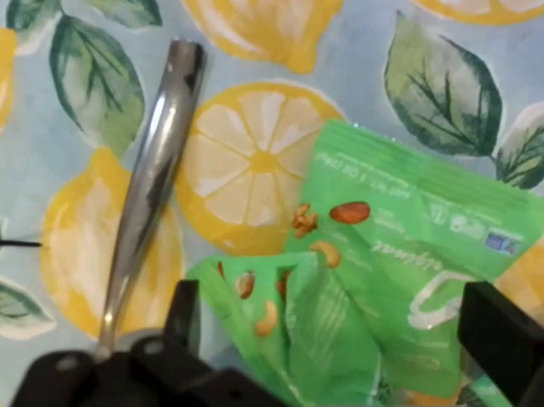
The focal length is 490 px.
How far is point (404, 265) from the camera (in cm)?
18.0
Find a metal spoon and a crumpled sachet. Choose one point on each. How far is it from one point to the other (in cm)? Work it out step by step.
Metal spoon: pixel (153, 177), depth ≈ 20.2 cm
Crumpled sachet: pixel (280, 330), depth ≈ 17.3 cm
Difference in the image plane ≈ 7.6 cm
Depth difference = 20.2 - 17.3 = 2.9 cm
Distance = √(difference in the image plane² + depth difference²) = √(7.6² + 2.9²) = 8.1 cm
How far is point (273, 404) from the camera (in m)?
0.088
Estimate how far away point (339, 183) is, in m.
0.184
